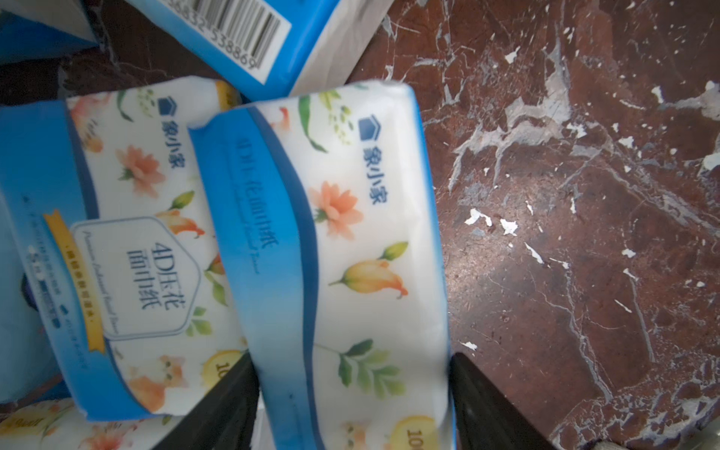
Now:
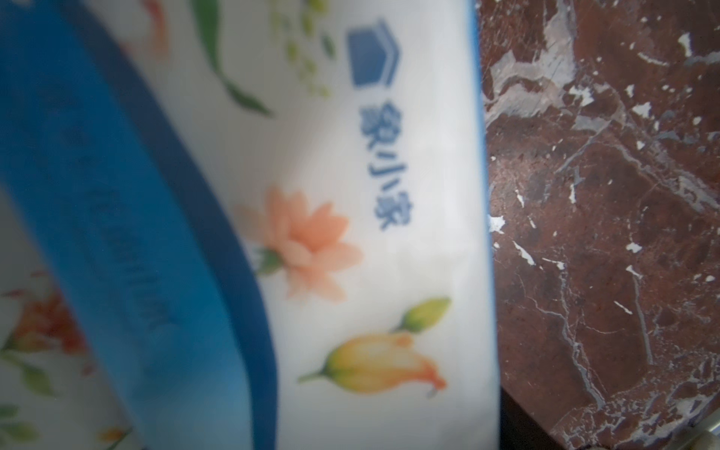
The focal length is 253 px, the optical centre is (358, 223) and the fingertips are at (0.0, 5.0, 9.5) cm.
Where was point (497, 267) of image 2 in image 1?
[511, 262]
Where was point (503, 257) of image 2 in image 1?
[517, 255]
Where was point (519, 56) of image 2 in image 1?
[527, 101]
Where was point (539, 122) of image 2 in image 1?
[543, 149]
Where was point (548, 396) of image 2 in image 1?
[559, 386]
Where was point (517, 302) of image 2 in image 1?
[529, 295]
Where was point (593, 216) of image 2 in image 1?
[591, 225]
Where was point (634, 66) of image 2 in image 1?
[617, 109]
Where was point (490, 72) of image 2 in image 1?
[505, 112]
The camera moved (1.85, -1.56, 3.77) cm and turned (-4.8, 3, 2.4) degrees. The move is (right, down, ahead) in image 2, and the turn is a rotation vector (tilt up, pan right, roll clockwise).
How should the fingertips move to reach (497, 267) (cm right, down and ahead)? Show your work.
Same point in image 1: (511, 262)
Lens distortion: small
Corrected for the turn = (511, 262) rotated by (4.8, -3, -2.4) degrees = (493, 234)
Shift in y = 234 - 267 = -33 px
Pixels from centre = 234 - 223 = 11 px
Depth = (focal length * move down - pixels from centre * move ahead) / shift = (253 * (-1.56) - 11 * 3.77) / (-33) = (-394.68 - 41.47) / (-33) = -436.15 / (-33) = 13.2 cm
Right of the camera = (x - centre x) * depth / focal length = (497 - 358) * 13.2 / 253 = 7.3 cm
Down from the camera = (y - centre y) * depth / focal length = (267 - 223) * 13.2 / 253 = 2.3 cm
From the fingertips = (right, down, depth) - fingertips = (7.3, 2.3, 13.2) - (0.0, 5.0, 9.5) = (7.3, -2.7, 3.7) cm
If I closed now, would that point be between the fingertips? no
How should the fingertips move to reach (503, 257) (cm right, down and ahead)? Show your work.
Same point in image 1: (517, 255)
Lens distortion: small
Corrected for the turn = (517, 255) rotated by (4.8, -3, -2.4) degrees = (499, 227)
Shift in y = 227 - 257 = -30 px
Pixels from centre = 227 - 223 = 4 px
Depth = (focal length * move down - pixels from centre * move ahead) / shift = (253 * (-1.56) - 4 * 3.77) / (-30) = (-394.68 - 15.08) / (-30) = -409.76 / (-30) = 13.7 cm
Right of the camera = (x - centre x) * depth / focal length = (503 - 358) * 13.7 / 253 = 7.9 cm
Down from the camera = (y - centre y) * depth / focal length = (257 - 223) * 13.7 / 253 = 1.8 cm
From the fingertips = (right, down, depth) - fingertips = (7.9, 1.8, 13.7) - (0.0, 5.0, 9.5) = (7.9, -3.2, 4.2) cm
If I closed now, would that point be between the fingertips? no
